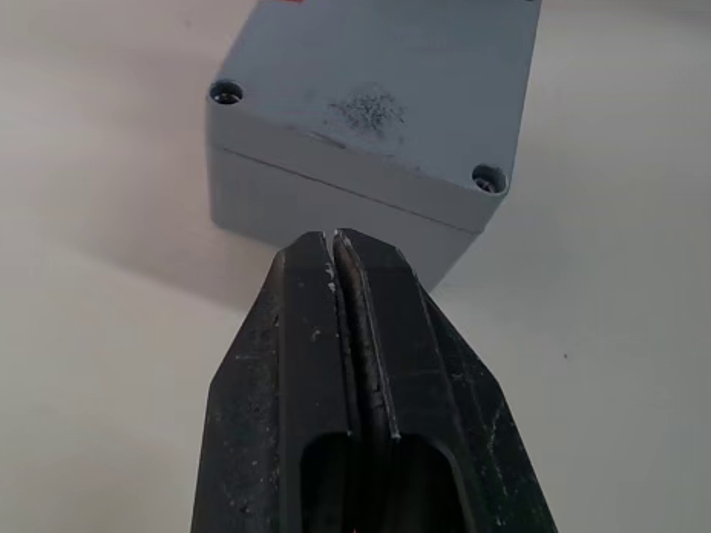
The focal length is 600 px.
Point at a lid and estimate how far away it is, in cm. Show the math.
Position in the image: (397, 66)
Edge pixels: (246, 23), (519, 114)
Span in the image = √((519 − 246)² + (114 − 23)²) = 288 px
Physical span ≈ 6.9 cm
Distance = focal length × physical span / span in the image = 600 × 6.9 / 288 = 14.4 cm
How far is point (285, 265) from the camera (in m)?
0.079
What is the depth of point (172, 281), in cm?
17.0
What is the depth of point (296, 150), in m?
0.139
